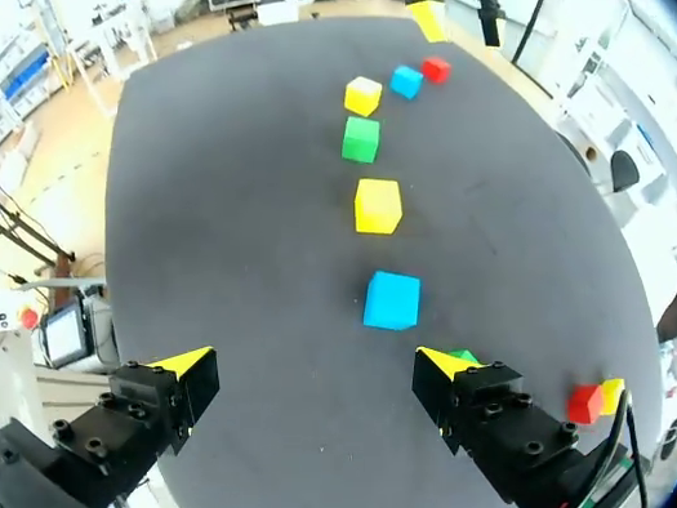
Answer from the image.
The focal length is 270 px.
> Let me know the depth of the blue cube at [393, 301]. [mm] A rough figure will do.
Approx. 166 mm.
> Pixel [200, 342]: less than 120 mm from camera? Return a boolean.
False
> closer to camera: pixel [143, 161] or pixel [328, 335]?
Pixel [328, 335].
> Distance from pixel [461, 200] to the blue cube at [393, 301] (mm)? A rough figure will do.
Approx. 142 mm.
> Distance from camera: which is greater, pixel [489, 137] or pixel [461, 200]?
Pixel [489, 137].
> Depth reading at pixel [232, 369] (mm)? A rough figure will do.
Approx. 167 mm.
> what is distance of pixel [191, 401] to the camera
[mm] A rough figure will do.
Approx. 71 mm.
> How far from pixel [191, 401] is pixel [232, 369] (mm)? A rough figure will do.
Approx. 103 mm.
